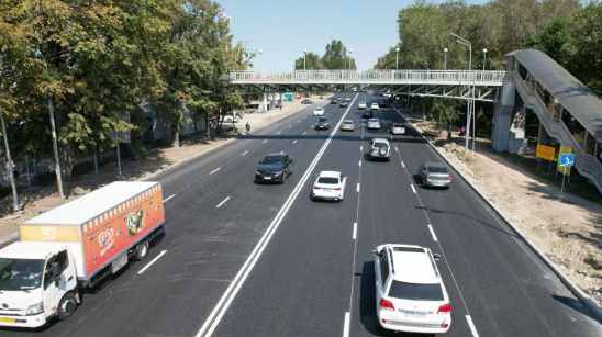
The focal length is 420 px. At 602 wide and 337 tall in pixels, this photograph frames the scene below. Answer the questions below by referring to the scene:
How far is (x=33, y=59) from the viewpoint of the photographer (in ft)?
63.0

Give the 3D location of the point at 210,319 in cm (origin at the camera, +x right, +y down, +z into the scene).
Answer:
(-231, 386, 1070)

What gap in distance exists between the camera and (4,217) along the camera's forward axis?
20352mm

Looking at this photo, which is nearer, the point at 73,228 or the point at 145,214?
the point at 73,228

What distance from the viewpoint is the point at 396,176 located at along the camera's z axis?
1122 inches

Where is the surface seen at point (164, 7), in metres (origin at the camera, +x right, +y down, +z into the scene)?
(-9.03, -10.66, 27.60)

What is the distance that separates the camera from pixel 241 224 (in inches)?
723

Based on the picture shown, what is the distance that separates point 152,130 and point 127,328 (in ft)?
117

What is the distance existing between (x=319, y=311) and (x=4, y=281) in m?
7.73

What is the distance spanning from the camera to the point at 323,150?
38360 mm

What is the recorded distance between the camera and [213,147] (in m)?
41.9

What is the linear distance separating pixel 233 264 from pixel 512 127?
115 feet

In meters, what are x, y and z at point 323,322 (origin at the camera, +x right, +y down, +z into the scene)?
(0.57, 3.88, 10.59)

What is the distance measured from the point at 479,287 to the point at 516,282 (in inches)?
55.3

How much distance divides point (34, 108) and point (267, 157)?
13.3 m

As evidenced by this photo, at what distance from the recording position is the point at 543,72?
33.3 metres

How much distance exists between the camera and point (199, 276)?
43.8ft

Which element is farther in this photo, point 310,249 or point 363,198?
point 363,198

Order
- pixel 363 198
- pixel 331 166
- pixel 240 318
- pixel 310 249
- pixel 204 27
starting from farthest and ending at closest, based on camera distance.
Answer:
pixel 204 27 > pixel 331 166 > pixel 363 198 > pixel 310 249 > pixel 240 318

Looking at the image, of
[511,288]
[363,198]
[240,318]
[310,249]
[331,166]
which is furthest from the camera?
[331,166]

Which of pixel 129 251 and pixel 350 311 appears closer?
pixel 350 311

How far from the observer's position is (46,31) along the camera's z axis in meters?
20.2

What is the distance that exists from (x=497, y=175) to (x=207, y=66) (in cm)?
2556
